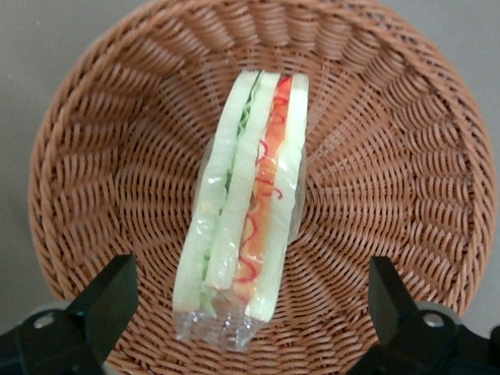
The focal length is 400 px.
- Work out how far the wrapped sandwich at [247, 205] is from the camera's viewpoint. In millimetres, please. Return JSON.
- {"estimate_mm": 197}
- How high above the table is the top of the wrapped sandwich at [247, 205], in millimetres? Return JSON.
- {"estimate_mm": 134}
